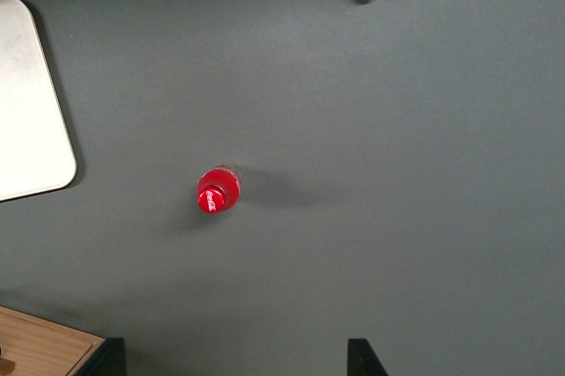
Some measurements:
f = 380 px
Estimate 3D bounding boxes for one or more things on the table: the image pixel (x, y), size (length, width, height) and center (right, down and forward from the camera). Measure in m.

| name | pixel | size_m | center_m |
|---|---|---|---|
| red bottle | [219, 189] | [0.044, 0.039, 0.192] | [-0.076, -0.007, 0.480] |

